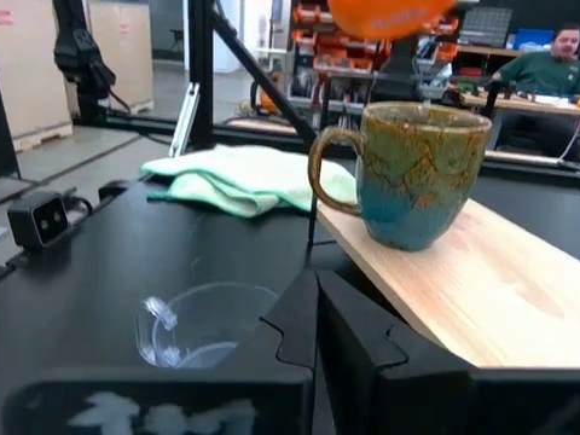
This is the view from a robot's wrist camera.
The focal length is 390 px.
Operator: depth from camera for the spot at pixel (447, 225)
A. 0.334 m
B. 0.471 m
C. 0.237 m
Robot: A
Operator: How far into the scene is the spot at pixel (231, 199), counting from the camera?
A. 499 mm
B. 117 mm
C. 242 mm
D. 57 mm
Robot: A
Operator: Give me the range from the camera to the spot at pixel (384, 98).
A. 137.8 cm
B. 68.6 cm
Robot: B
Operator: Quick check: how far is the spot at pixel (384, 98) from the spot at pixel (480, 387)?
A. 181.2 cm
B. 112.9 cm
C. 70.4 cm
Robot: C
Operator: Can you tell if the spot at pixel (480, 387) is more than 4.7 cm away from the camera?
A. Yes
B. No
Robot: B
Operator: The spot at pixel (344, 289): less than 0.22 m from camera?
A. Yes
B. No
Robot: A
